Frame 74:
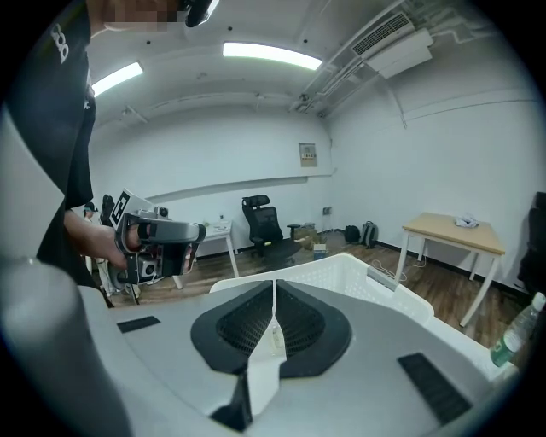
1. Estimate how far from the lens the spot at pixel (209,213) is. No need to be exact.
About 2.4 meters
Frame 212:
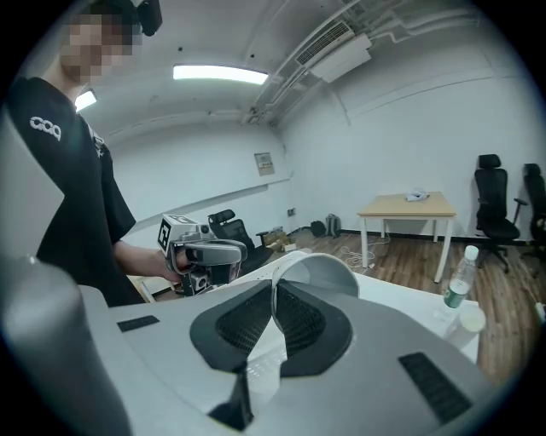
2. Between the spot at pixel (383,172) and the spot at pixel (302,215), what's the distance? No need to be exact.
About 2.1 meters
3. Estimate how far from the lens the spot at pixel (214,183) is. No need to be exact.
About 2.4 meters
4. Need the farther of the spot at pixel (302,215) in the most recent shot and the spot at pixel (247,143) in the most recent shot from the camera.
The spot at pixel (302,215) in the most recent shot
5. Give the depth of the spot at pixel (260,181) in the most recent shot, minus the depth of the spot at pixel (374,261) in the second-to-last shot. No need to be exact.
1.2 meters
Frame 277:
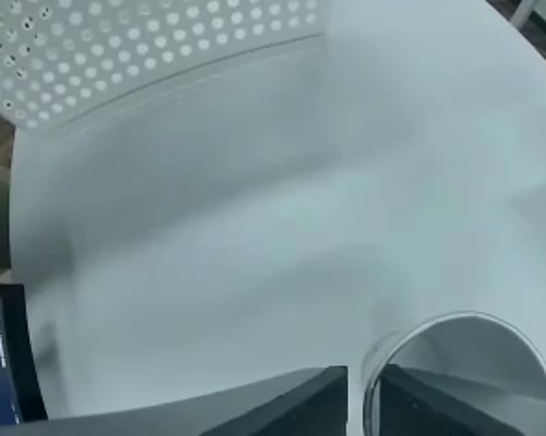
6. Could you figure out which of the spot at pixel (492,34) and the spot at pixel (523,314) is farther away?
The spot at pixel (492,34)
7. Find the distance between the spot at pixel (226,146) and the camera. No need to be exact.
About 0.2 meters
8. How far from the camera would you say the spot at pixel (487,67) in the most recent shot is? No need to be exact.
About 0.2 meters
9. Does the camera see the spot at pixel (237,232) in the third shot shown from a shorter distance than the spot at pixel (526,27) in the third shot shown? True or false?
True
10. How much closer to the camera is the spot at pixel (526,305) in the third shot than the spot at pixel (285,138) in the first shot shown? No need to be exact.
2.4 meters
